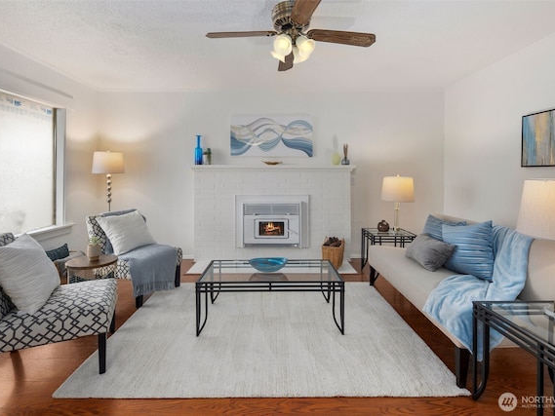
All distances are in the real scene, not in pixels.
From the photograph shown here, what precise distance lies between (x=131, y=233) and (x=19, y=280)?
5.39ft

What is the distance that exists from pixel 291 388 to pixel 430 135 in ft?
14.1

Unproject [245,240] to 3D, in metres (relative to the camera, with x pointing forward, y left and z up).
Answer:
(4.86, 0.44, -0.44)

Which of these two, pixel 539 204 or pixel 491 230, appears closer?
pixel 539 204

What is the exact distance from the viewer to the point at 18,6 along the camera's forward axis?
2.56 meters

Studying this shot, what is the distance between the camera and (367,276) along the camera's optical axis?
4.27m

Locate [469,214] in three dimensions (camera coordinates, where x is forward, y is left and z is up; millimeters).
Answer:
(4502, -2444, -87)

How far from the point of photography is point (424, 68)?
403cm

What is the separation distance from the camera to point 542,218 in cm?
165

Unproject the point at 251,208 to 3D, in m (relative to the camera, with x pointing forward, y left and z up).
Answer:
(4.89, 0.36, -0.01)

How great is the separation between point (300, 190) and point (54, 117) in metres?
3.16

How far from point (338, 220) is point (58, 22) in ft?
12.2

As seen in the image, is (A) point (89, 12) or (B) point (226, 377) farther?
(A) point (89, 12)

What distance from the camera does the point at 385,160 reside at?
5.10 meters

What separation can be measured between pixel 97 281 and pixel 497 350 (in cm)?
282

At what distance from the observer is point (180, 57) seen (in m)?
3.66

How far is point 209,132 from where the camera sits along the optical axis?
507cm

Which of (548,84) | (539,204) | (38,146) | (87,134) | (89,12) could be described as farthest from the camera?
(87,134)

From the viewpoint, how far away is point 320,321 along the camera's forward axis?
2865 millimetres

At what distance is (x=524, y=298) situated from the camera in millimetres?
2272

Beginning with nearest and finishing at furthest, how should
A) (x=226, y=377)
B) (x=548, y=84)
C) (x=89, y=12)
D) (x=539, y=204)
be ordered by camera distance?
(x=539, y=204) → (x=226, y=377) → (x=89, y=12) → (x=548, y=84)

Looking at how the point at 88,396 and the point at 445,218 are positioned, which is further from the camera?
the point at 445,218

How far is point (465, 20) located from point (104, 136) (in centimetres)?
458
